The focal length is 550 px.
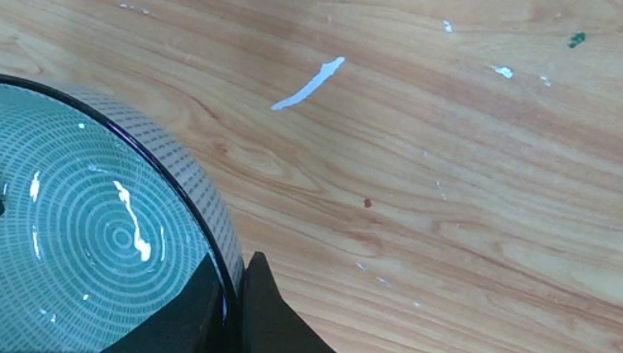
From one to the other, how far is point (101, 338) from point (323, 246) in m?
0.098

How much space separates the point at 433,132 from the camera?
213 mm

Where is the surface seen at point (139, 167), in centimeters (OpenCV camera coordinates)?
(-4.9, -0.2, 15.1)

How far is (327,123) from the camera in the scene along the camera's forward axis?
218 millimetres

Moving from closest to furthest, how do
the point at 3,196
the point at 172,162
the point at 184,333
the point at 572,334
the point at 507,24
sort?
the point at 184,333, the point at 172,162, the point at 3,196, the point at 507,24, the point at 572,334

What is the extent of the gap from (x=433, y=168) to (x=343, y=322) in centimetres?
7.6

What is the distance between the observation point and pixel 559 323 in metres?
0.223

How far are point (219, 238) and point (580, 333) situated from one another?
0.570 feet

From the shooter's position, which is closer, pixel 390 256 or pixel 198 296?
pixel 198 296

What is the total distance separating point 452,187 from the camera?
21.7cm

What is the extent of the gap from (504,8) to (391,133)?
0.192 ft

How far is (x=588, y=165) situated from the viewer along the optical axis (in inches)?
8.21

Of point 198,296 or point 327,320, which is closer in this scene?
point 198,296

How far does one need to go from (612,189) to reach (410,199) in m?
0.072

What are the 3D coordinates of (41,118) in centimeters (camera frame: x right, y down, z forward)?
(-7.4, -1.6, 14.2)

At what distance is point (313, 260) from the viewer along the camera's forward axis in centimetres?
23.1

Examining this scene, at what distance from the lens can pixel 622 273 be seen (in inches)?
8.50

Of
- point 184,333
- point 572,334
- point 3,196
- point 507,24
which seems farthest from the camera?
point 572,334

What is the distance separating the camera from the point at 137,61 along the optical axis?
222mm

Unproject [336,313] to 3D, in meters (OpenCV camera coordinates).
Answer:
(0.010, 0.059, 0.235)

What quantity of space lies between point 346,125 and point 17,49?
14.7cm

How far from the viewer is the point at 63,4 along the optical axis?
0.220 m

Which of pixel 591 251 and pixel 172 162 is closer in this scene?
pixel 172 162
